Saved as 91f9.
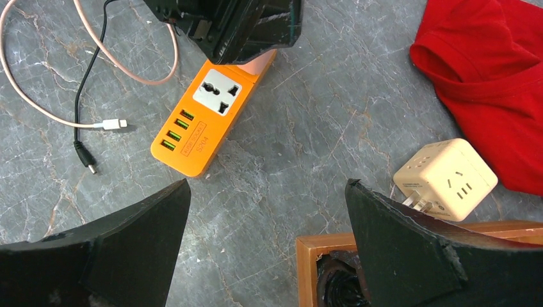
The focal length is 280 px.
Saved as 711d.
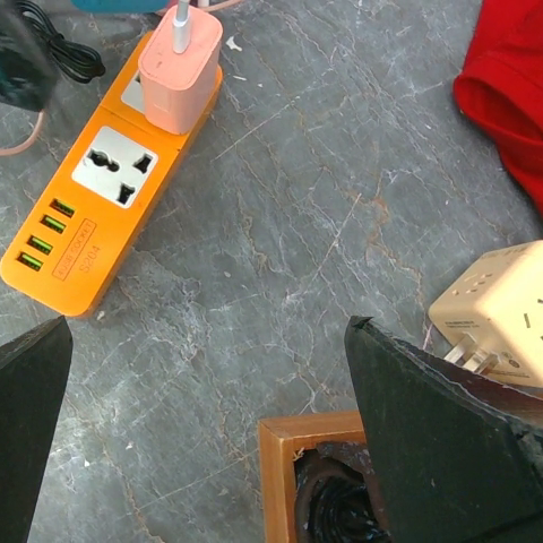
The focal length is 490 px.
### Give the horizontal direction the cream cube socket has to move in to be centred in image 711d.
Left.

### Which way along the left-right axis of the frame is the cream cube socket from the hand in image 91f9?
Right.

